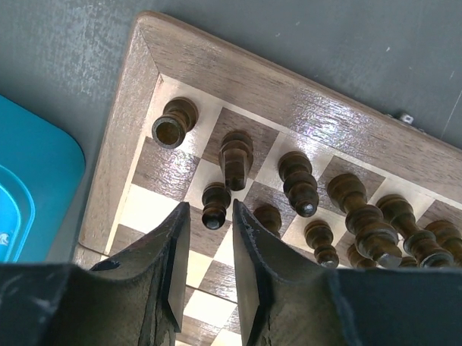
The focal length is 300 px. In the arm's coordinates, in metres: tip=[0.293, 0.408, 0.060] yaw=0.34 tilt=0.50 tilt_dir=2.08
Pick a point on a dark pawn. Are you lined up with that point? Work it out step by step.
Dark pawn: at (216, 196)
Spot straight below the gripper: (211, 206)
Gap right in the picture ~ 0.002 m
Gap up in the picture ~ 0.003 m
Picture right, in the arm's axes = (cos(yaw), sin(yaw)) = (cos(0.34), sin(0.34)) = (0.943, 0.333)
Picture up, in the arm's axes = (-sin(yaw), cos(yaw)) = (-0.333, 0.943)
Move = gap right * picture right + gap up * picture up = 0.002 * (0.943, 0.333) + 0.003 * (-0.333, 0.943) = (0.001, 0.003) m
New position = tip + move = (0.293, 0.408) + (0.001, 0.003) = (0.294, 0.411) m
Length of the move = sqrt(0.001**2 + 0.003**2) = 0.003 m
Lined up (within 0.02 m)? 0.003 < 0.02, so yes
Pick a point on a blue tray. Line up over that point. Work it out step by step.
Blue tray: at (29, 161)
Spot straight below the gripper: (211, 206)
Gap right in the picture ~ -0.093 m
Gap up in the picture ~ 0.020 m
Picture right, in the arm's axes = (cos(yaw), sin(yaw)) = (cos(0.34), sin(0.34)) = (0.943, 0.333)
Picture up, in the arm's axes = (-sin(yaw), cos(yaw)) = (-0.333, 0.943)
Move = gap right * picture right + gap up * picture up = -0.093 * (0.943, 0.333) + 0.020 * (-0.333, 0.943) = (-0.094, -0.012) m
New position = tip + move = (0.293, 0.408) + (-0.094, -0.012) = (0.199, 0.396) m
Length of the move = sqrt((-0.094)**2 + (-0.012)**2) = 0.095 m
Lined up before the move (within 0.02 m)? 0.095 >= 0.02, so no
